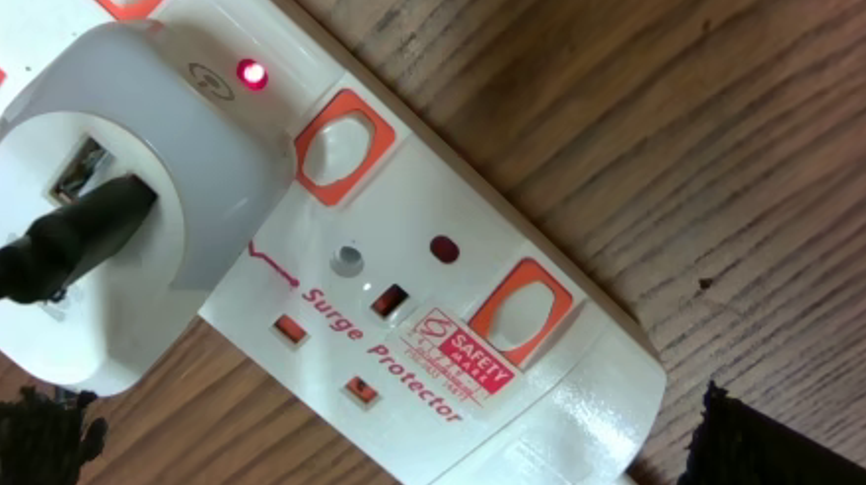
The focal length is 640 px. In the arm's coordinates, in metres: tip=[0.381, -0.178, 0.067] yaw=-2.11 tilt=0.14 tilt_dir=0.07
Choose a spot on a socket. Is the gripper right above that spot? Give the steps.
Socket: at (415, 296)
Spot straight below the gripper: (406, 289)
Gap right in the image ~ 0.002 m
Gap up in the image ~ -0.001 m
Image right, in the arm's axes = (cos(yaw), sin(yaw)) = (cos(-2.11), sin(-2.11)) = (-0.513, -0.858)
Image up, in the arm's axes = (-sin(yaw), cos(yaw)) = (0.858, -0.513)
Move = gap right * image right + gap up * image up = 0.002 * (-0.513, -0.858) + (-0.001) * (0.858, -0.513) = (-0.002, -0.001) m
New position = tip + move = (0.381, -0.178) + (-0.002, -0.001) = (0.379, -0.179) m
Length of the move = sqrt((-0.002)**2 + (-0.001)**2) = 0.002 m
Lined up (within 0.02 m)? 0.002 < 0.02, so yes
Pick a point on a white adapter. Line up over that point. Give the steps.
White adapter: at (188, 129)
Spot straight below the gripper: (406, 289)
Gap right in the image ~ -0.034 m
Gap up in the image ~ 0.041 m
Image right, in the arm's axes = (cos(yaw), sin(yaw)) = (cos(-2.11), sin(-2.11)) = (-0.513, -0.858)
Image up, in the arm's axes = (-sin(yaw), cos(yaw)) = (0.858, -0.513)
Move = gap right * image right + gap up * image up = -0.034 * (-0.513, -0.858) + 0.041 * (0.858, -0.513) = (0.053, 0.008) m
New position = tip + move = (0.381, -0.178) + (0.053, 0.008) = (0.434, -0.170) m
Length of the move = sqrt(0.053**2 + 0.008**2) = 0.054 m
Lined up already (within 0.02 m)? 0.054 >= 0.02, so no
